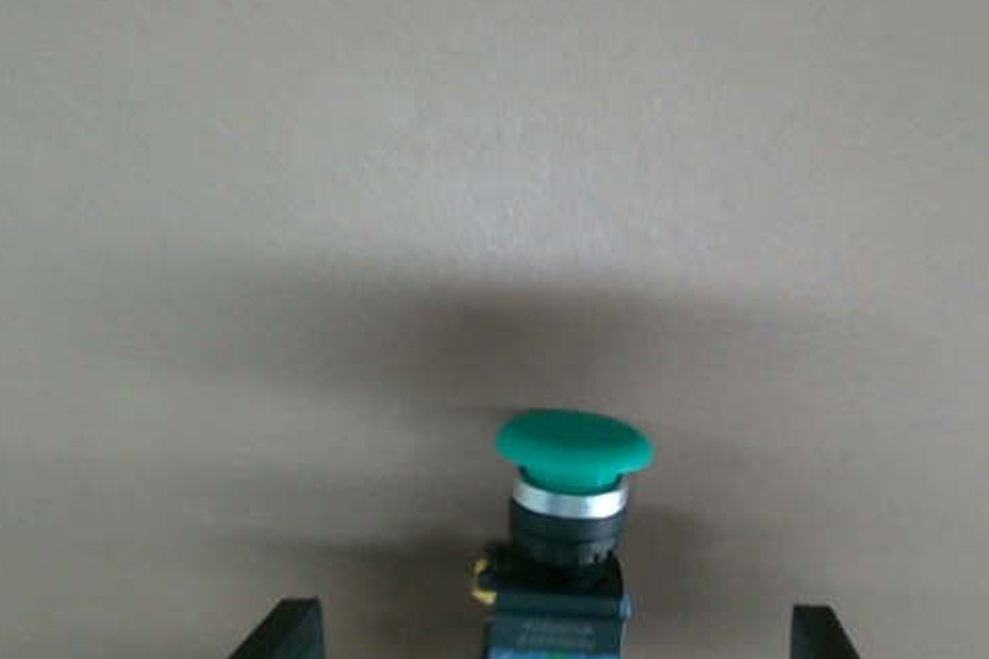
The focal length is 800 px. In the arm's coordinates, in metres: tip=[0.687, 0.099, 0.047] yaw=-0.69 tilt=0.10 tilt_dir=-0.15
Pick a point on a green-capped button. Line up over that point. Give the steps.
Green-capped button: pixel (561, 559)
Where the gripper would land: (561, 573)
Error right in the image ≈ 0.000 m
Error up in the image ≈ 0.004 m
Image right, in the arm's axes = (cos(yaw), sin(yaw)) = (cos(-0.69), sin(-0.69)) = (0.771, -0.637)
Image up, in the arm's axes = (-sin(yaw), cos(yaw)) = (0.637, 0.771)
Move = error right × image right + error up × image up = 0.000 × (0.771, -0.637) + 0.004 × (0.637, 0.771) = (0.003, 0.003) m
Goal = tip + move = (0.687, 0.099) + (0.003, 0.003) = (0.690, 0.102) m
Length of the move = √(0.003² + 0.003²) = 0.004 m
Lined up before moving (within 0.02 m)? 0.004 < 0.02, so yes
